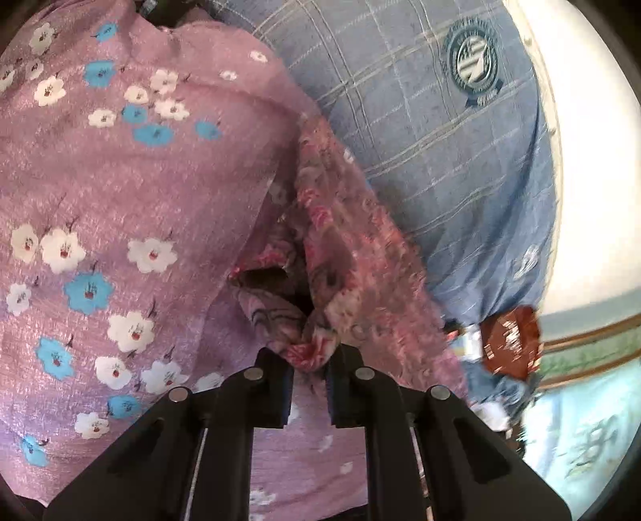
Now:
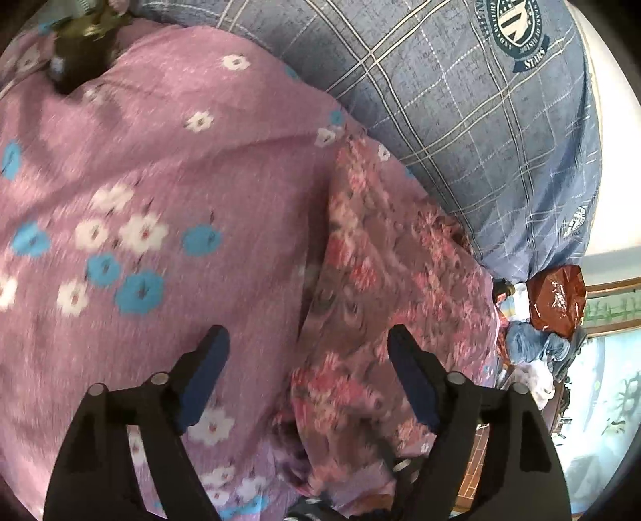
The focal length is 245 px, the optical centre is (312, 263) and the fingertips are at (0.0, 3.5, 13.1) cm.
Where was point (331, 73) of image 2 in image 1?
[321, 88]
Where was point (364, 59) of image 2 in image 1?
[346, 81]
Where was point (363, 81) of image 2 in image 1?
[342, 98]
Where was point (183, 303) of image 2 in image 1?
[180, 152]
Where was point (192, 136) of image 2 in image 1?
[221, 80]
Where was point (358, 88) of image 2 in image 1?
[337, 103]
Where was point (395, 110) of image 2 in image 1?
[363, 125]
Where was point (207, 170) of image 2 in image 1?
[224, 100]
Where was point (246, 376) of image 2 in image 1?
[203, 226]
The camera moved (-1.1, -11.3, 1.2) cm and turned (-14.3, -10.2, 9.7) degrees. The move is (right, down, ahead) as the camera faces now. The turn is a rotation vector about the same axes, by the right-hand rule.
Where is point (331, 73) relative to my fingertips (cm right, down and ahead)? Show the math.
In image 1: (321, 88)
Lens distortion: too large to triangulate
Estimated depth ≈ 19.5 cm
Right of the camera ≈ 2.0 cm
Down from the camera ≈ -19.6 cm
From the fingertips = (right, down, depth) − fingertips = (2.0, -19.6, 19.5) − (0.0, 3.5, 13.1) = (2.0, -23.1, 6.4) cm
Between the fingers? no
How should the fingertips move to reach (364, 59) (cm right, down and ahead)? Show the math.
In image 1: (346, 81)
Lens distortion: too large to triangulate
Estimated depth ≈ 17.7 cm
Right of the camera ≈ 5.2 cm
Down from the camera ≈ -20.5 cm
From the fingertips = (right, down, depth) − fingertips = (5.2, -20.5, 17.7) − (0.0, 3.5, 13.1) = (5.2, -24.0, 4.6) cm
Between the fingers? no
